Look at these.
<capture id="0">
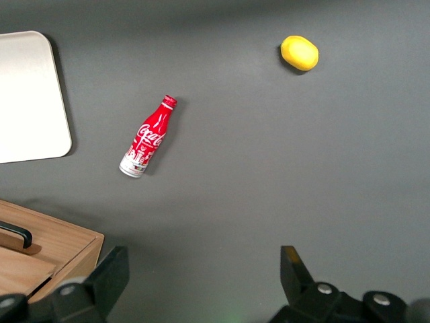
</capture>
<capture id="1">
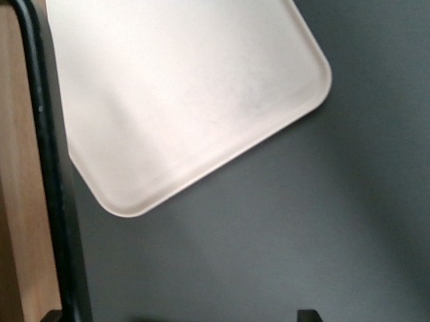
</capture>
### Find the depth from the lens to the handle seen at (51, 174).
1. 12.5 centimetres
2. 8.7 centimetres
1. 12.5 centimetres

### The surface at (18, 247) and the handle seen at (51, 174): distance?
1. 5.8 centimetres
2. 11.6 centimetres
1. 5.8 centimetres

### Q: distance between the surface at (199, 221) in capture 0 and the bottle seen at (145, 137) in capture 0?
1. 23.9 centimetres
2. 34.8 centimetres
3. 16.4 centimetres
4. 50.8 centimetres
1. 23.9 centimetres

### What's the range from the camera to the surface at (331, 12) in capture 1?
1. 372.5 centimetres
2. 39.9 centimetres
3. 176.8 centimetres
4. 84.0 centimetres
2. 39.9 centimetres

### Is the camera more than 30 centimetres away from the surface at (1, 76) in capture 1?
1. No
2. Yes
1. No

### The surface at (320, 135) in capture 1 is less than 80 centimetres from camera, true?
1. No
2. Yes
2. Yes

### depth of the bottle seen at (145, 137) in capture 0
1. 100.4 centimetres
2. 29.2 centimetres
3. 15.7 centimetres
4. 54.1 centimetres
4. 54.1 centimetres

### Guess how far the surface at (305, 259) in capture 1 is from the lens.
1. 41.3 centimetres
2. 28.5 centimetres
1. 41.3 centimetres

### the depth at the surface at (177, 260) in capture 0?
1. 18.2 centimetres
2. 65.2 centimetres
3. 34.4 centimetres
2. 65.2 centimetres

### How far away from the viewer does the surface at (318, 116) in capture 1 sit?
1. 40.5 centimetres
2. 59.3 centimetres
1. 40.5 centimetres

